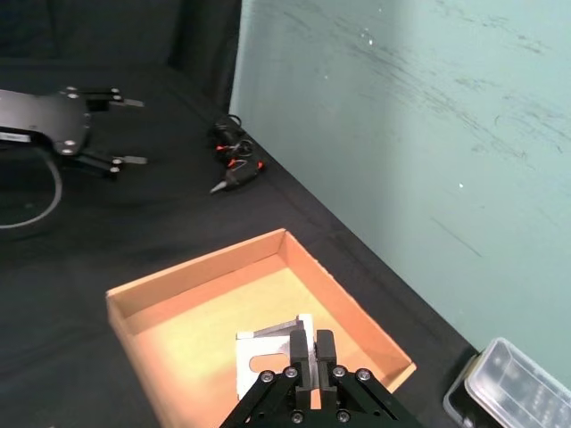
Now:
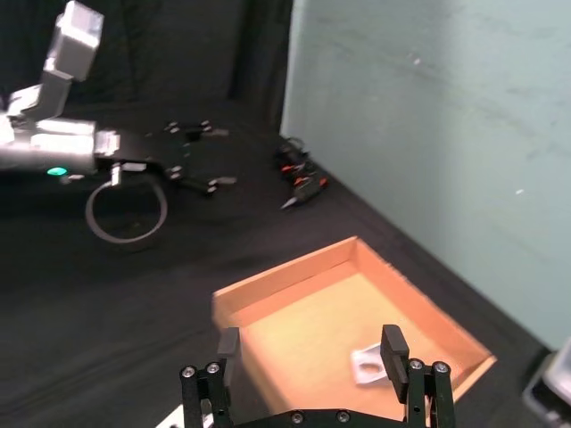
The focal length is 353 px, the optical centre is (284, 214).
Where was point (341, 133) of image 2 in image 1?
[291, 113]
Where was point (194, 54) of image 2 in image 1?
[129, 12]
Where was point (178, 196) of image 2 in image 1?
[88, 173]
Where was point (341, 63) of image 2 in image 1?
[294, 38]
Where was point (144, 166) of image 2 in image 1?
[27, 137]
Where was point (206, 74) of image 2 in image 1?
[144, 36]
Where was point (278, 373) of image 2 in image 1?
[178, 385]
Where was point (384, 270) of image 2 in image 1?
[313, 266]
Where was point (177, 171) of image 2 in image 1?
[70, 146]
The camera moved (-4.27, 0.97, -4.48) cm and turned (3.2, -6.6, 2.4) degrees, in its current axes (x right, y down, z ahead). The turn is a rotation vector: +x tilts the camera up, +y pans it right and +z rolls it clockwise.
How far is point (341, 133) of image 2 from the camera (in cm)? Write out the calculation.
Same point in image 1: (291, 113)
Lens distortion: small
Without the rotation = (291, 113) rotated by (-3.2, 6.6, -2.4) degrees = (328, 132)
Disparity in x = 328 - 341 = -13 px
Pixels from centre = 328 - 284 = 44 px
Depth = (focal length * move right - pixels from centre * move ahead) / disparity = (353 * (-4.27) - 44 * (-4.48)) / (-13) = (-1507.31 - (-197.12)) / (-13) = -1310.19 / (-13) = 100.8 cm
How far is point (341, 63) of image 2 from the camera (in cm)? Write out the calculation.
Same point in image 1: (294, 38)
Lens distortion: small
Without the rotation = (294, 38) rotated by (-3.2, 6.6, -2.4) degrees = (327, 59)
Disparity in x = 327 - 341 = -14 px
Pixels from centre = 327 - 284 = 43 px
Depth = (focal length * move right - pixels from centre * move ahead) / disparity = (353 * (-4.27) - 43 * (-4.48)) / (-14) = (-1507.31 - (-192.64)) / (-14) = -1314.67 / (-14) = 93.9 cm
